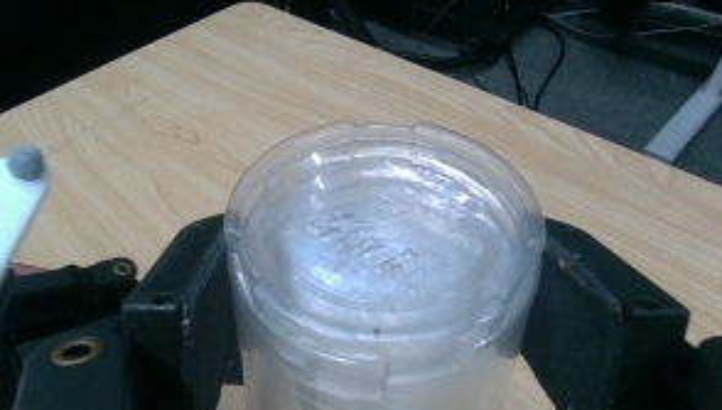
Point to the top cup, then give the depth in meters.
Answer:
(384, 256), 0.088 meters

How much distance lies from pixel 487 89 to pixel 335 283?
61.70 inches

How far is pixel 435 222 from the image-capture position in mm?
94

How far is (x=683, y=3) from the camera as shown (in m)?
1.840

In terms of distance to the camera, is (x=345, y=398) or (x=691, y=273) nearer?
(x=345, y=398)

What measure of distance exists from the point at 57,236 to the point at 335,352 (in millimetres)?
317

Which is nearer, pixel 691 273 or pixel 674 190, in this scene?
pixel 691 273

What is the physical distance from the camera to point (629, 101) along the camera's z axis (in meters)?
1.527

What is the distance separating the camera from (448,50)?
1617 millimetres

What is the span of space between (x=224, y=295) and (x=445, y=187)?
0.044 metres

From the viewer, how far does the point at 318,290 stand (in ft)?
0.270

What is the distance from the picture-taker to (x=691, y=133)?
54.15 inches

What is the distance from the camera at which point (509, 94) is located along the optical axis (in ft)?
5.094

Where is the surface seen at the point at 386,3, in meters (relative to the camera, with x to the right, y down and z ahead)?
(0.069, -0.564, 1.534)

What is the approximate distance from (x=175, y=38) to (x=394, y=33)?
1.155 metres

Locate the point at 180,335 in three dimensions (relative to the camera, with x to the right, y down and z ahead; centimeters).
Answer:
(-2.4, 1.7, 6.9)

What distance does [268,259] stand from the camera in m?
0.086
